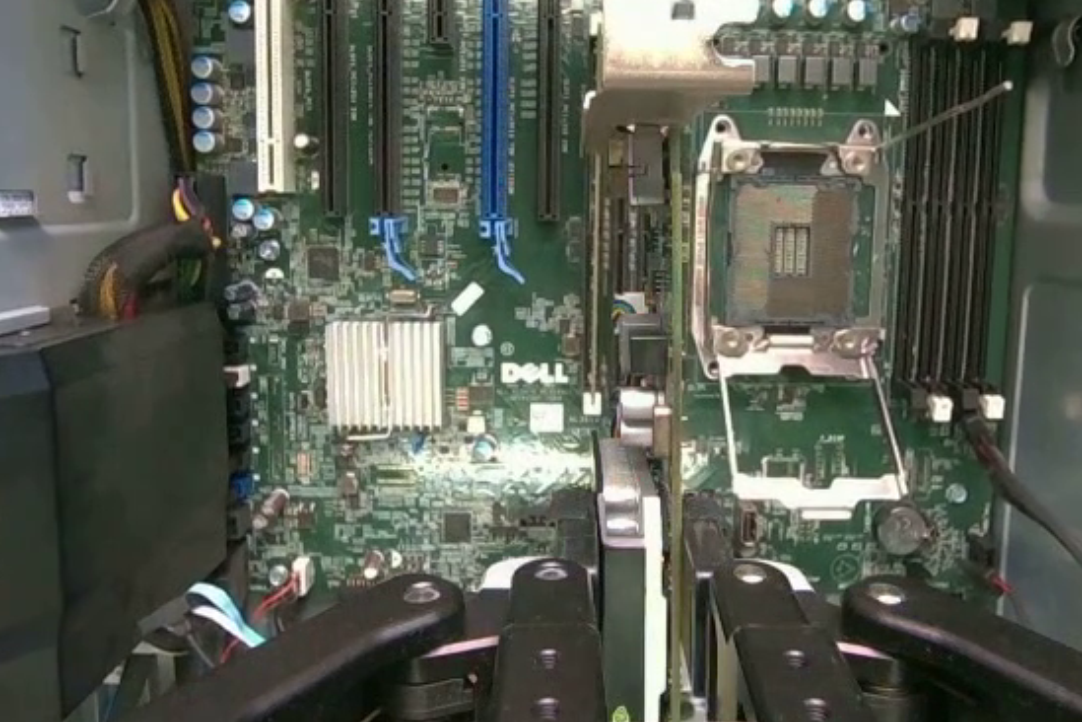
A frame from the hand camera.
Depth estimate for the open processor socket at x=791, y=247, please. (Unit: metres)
0.305

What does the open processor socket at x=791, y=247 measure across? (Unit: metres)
0.076

